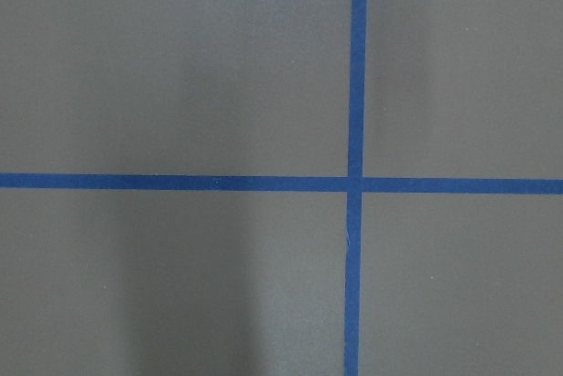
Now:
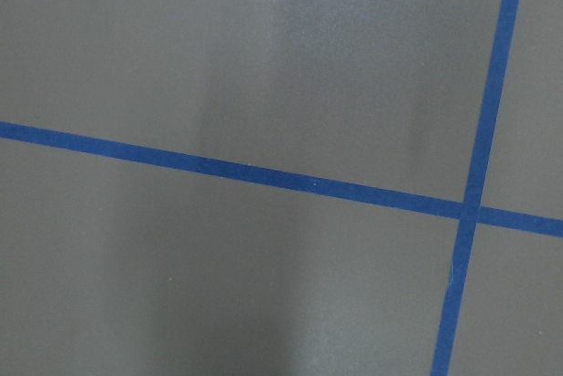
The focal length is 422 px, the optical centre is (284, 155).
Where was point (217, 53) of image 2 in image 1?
[111, 80]
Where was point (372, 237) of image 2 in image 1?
[275, 220]
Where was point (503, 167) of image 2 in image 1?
[376, 140]
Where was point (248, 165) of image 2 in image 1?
[156, 175]
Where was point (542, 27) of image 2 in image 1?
[390, 13]
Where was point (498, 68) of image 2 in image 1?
[358, 55]
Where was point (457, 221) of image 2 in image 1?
[345, 193]
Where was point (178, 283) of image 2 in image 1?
[113, 289]
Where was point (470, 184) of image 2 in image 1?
[351, 160]
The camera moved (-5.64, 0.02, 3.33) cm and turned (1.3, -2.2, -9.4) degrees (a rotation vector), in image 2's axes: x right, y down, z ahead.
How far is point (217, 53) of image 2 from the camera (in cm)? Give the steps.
Same point in image 1: (111, 80)
Lens distortion: small
Without the rotation = (111, 80) rotated by (-1.3, 2.2, 9.4) degrees = (144, 65)
Parallax in x = 144 − 217 = -73 px
Pixels from centre = 144 − 284 = -140 px
Depth = (focal length × move right − pixels from centre × move ahead) ÷ parallax = (422 × (-5.64) − (-140) × 3.33) ÷ (-73) = (-2380.08 − (-466.2)) ÷ (-73) = -1913.88 ÷ (-73) = 26.2 cm
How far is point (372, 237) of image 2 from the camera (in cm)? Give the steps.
Same point in image 1: (275, 220)
Lens distortion: small
Without the rotation = (275, 220) rotated by (-1.3, 2.2, 9.4) degrees = (280, 229)
Parallax in x = 280 − 372 = -92 px
Pixels from centre = 280 − 284 = -4 px
Depth = (focal length × move right − pixels from centre × move ahead) ÷ parallax = (422 × (-5.64) − (-4) × 3.33) ÷ (-92) = (-2380.08 − (-13.32)) ÷ (-92) = -2366.76 ÷ (-92) = 25.7 cm
